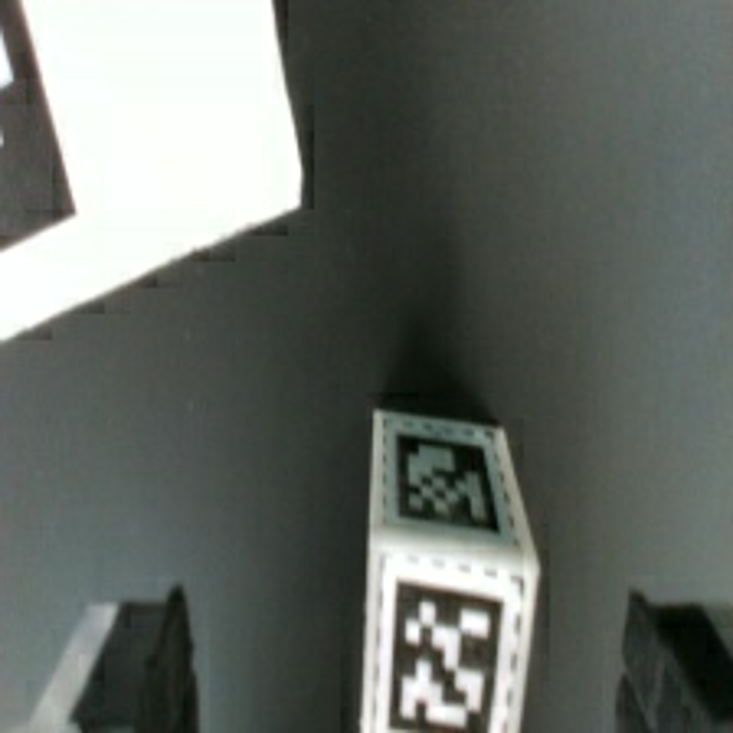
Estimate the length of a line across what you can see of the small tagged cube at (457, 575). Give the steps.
Actual size ≈ 3.0 cm
Opposite edges: (370, 572), (537, 579)
Size in the image = √((537 − 370)² + (579 − 572)²) = 167 px
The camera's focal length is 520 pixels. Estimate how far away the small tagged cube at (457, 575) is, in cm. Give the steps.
Depth = focal length × actual size ÷ size in the image = 520 × 3.0 ÷ 167 = 9.3 cm
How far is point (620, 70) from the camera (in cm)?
10.6
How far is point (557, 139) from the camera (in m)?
0.109
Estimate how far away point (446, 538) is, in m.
0.096
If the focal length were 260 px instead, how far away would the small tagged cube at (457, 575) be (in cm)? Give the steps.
Depth = focal length × actual size ÷ size in the image = 260 × 3.0 ÷ 167 = 4.7 cm
